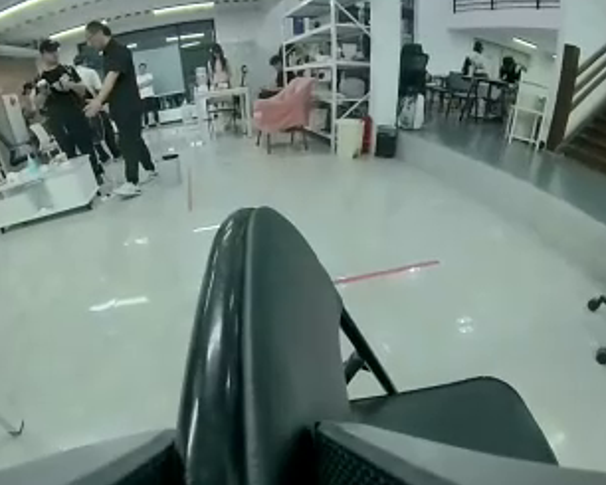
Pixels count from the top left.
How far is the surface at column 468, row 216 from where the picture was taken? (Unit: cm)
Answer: ~213.4 centimetres
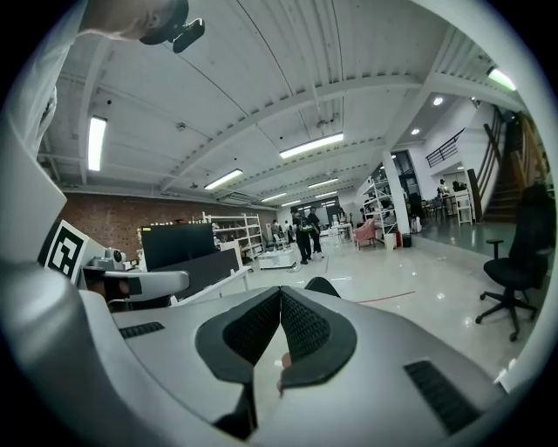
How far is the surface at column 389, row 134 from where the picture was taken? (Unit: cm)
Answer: ~234.0 centimetres
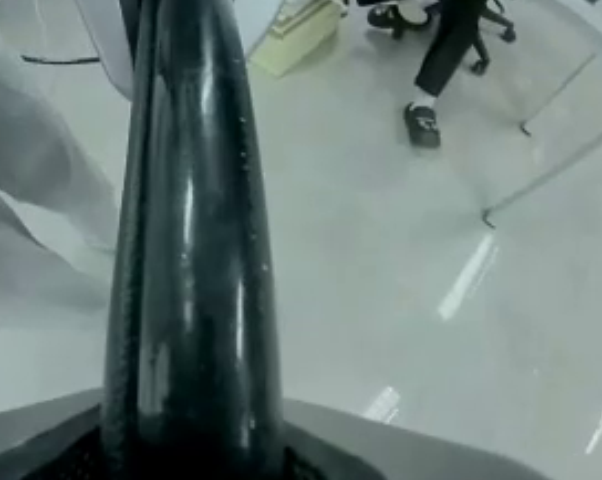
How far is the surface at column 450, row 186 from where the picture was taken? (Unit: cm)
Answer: ~121.8 centimetres
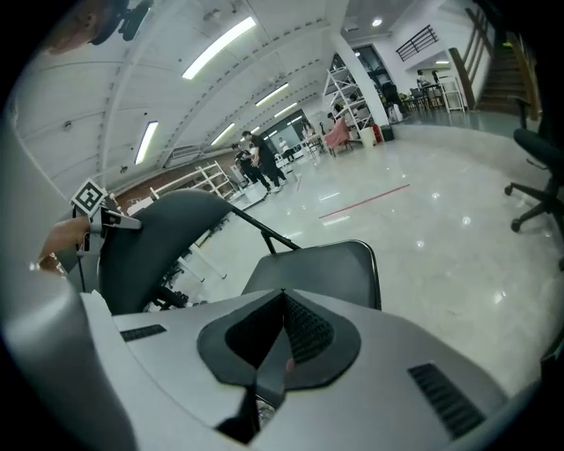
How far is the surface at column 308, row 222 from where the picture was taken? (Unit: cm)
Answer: ~134.2 centimetres
